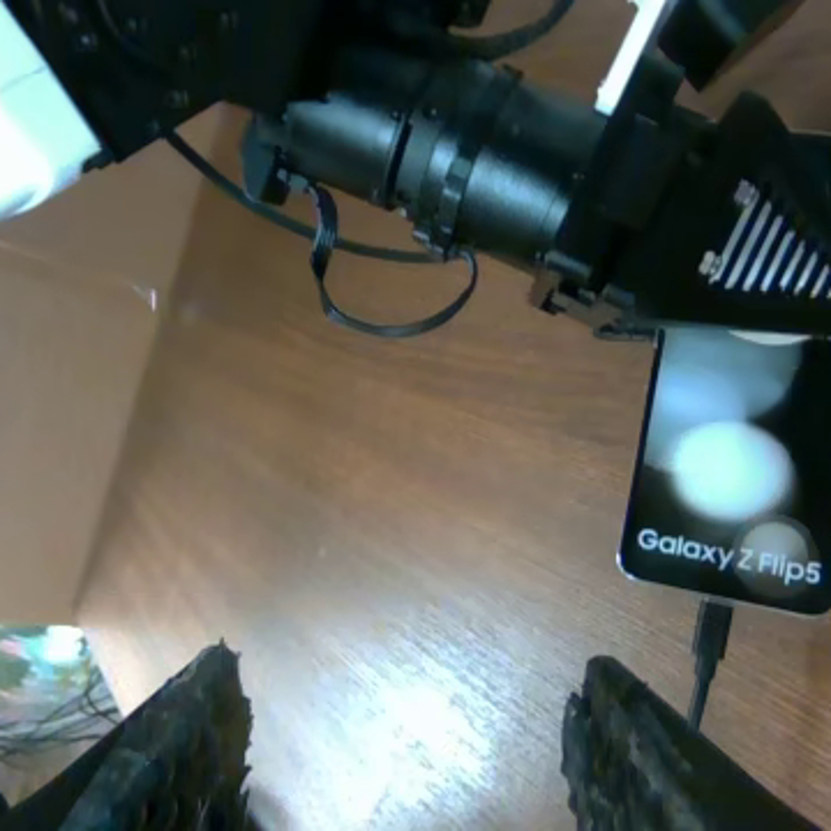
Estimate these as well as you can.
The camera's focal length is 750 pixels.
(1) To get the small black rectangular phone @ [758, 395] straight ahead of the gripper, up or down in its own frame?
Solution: down
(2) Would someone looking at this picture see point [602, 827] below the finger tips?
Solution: yes
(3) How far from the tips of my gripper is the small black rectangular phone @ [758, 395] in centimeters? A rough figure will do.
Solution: 21 centimetres
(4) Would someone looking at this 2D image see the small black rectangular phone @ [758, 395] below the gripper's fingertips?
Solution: no
